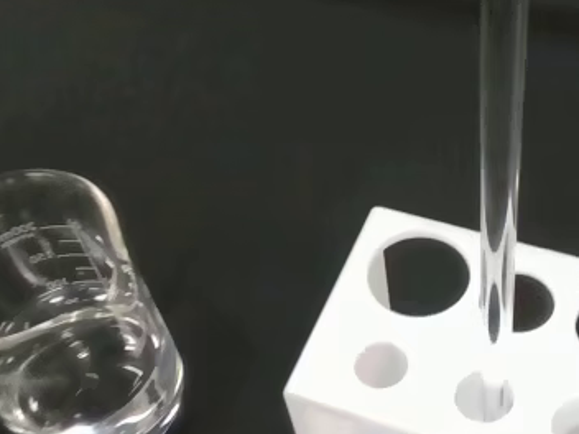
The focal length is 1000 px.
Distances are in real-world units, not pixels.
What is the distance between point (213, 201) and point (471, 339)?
191 mm

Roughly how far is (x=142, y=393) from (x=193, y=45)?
0.222m

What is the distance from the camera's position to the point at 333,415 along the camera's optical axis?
0.286 meters

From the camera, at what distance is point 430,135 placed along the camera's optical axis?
1.502 ft

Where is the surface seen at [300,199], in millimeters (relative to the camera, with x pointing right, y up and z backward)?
(5, 8, -445)

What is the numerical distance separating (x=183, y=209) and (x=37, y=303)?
0.300 feet

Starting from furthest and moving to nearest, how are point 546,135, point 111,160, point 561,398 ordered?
point 111,160
point 546,135
point 561,398

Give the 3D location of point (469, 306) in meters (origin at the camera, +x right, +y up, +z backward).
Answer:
(0.053, -0.027, -0.295)

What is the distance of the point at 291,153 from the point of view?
1.520 feet

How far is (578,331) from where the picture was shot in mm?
294

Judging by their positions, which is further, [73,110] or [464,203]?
[73,110]

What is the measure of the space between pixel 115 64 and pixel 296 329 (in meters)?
0.190

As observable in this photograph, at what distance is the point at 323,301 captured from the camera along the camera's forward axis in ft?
1.345

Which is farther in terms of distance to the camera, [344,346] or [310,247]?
[310,247]

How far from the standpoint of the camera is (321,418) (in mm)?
291

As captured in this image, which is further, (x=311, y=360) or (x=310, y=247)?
(x=310, y=247)

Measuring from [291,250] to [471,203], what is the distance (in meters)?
0.080

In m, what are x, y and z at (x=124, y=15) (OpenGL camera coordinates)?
(-0.087, 0.107, -0.542)

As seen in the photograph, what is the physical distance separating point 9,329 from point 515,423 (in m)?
0.193

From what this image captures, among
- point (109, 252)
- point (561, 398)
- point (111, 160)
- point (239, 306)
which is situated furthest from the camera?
point (111, 160)

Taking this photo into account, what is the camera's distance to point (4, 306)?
370 millimetres

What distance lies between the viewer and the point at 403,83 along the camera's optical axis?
0.481m

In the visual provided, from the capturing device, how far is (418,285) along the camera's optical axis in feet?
1.027
